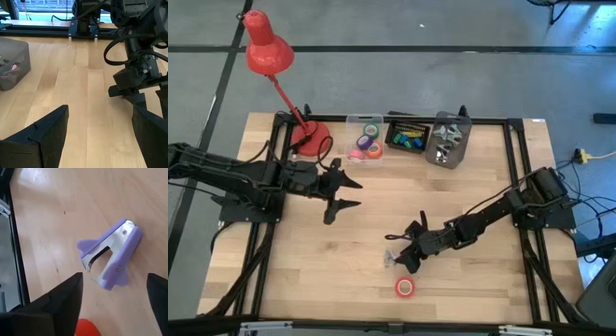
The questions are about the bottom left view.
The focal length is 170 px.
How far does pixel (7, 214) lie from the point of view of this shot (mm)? Looks like 422 millimetres.
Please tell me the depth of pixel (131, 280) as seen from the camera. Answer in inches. Pixel (131, 280) sits about 5.0 inches away.
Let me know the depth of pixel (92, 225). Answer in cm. 17.4 centimetres.
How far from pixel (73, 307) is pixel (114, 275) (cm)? Looks like 5.1 centimetres.
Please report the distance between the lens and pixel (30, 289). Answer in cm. 27.3 centimetres.
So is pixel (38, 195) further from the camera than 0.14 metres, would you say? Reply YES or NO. YES
